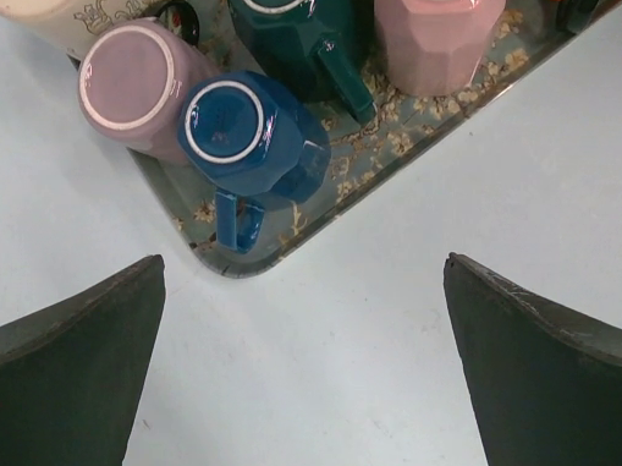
The faceted navy-blue mug @ (x=242, y=131): how far in front of the fingers, along the direction the hand points?
That'd be 12.0cm.
Estimate the left/right move needed to align the gripper with the faceted navy-blue mug @ (x=242, y=131).
I'd say 3.5cm left.
